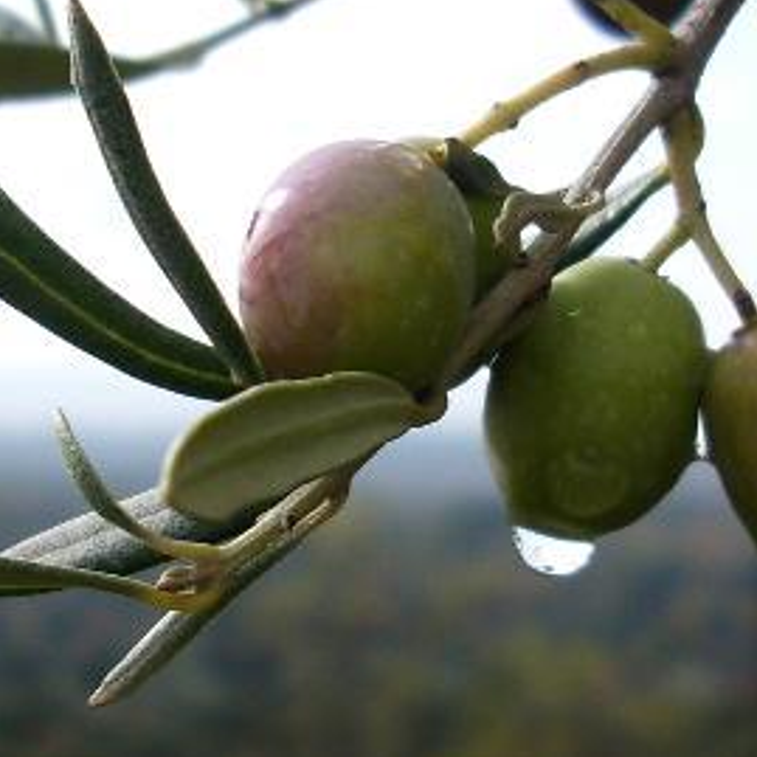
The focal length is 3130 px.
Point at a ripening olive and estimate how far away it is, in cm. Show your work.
Pixel: (595, 401)
Opposite edges: (547, 533), (645, 268)
Span in pixels = √((645 - 547)² + (533 - 268)²) = 283 px
Actual span ≈ 2.3 cm
Depth = focal length · actual span / span in pixels = 3130 · 2.3 / 283 = 25.4 cm
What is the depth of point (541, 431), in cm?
25.3
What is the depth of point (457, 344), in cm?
24.1
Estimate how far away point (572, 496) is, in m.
0.257
